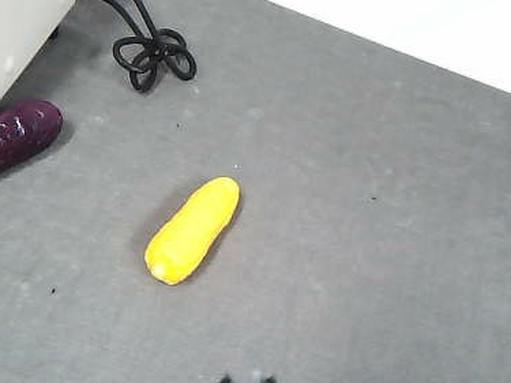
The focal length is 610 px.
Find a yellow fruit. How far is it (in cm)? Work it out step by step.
Position in the image: (183, 240)
Edges: (176, 213), (212, 243)
Apparent size = √((212 − 176)² + (243 − 213)²) = 47 px
True size ≈ 4.0 cm
Distance from the camera = focal length × true size ÷ apparent size = 610 × 4.0 ÷ 47 = 51.9 cm
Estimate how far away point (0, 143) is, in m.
0.531
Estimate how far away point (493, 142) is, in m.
0.764
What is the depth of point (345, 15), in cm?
81.1
